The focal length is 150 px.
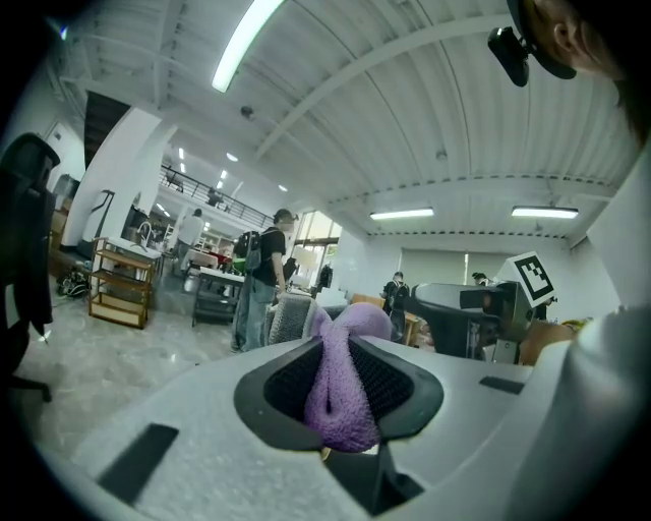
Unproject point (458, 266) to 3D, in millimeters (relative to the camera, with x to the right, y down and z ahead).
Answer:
(3306, 133, 3370)

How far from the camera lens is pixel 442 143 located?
1.390 m

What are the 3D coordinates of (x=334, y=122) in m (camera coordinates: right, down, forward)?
(0.031, -1.791, 1.595)

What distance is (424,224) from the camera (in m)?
3.447

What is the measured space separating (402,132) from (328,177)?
1597 mm

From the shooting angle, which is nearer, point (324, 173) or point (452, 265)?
point (324, 173)

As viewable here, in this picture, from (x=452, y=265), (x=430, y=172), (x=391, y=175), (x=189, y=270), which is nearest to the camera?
(x=430, y=172)

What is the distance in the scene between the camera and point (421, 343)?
10.361 feet

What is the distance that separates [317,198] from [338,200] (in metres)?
0.482

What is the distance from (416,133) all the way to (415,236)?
3.124 m

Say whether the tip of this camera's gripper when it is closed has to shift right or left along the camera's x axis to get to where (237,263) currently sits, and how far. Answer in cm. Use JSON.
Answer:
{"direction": "left", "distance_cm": 93.4}

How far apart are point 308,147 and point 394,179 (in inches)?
59.41

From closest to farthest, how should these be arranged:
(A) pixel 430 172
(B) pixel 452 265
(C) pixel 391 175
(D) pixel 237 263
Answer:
(D) pixel 237 263
(A) pixel 430 172
(C) pixel 391 175
(B) pixel 452 265

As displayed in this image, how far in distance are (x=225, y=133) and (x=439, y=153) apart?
10.715 feet

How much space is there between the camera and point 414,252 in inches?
164.71

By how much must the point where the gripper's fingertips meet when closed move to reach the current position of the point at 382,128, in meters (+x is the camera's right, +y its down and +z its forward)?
(0.626, -1.694, 1.398)

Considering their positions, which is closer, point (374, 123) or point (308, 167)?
point (374, 123)

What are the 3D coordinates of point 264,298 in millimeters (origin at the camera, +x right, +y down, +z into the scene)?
(-682, 386, 1483)

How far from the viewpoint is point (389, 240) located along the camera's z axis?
457.8 centimetres

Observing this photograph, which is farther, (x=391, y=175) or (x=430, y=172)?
(x=391, y=175)

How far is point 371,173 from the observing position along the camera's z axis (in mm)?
2383

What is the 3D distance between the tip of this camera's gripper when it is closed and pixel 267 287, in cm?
156.8

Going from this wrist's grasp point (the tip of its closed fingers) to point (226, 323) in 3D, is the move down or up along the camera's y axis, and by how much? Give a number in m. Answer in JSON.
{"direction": "down", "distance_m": 0.957}

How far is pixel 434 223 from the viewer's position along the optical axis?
3.255m

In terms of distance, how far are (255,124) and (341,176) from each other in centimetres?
168.6

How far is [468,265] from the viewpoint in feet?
10.558

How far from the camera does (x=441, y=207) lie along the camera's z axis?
2.594 m
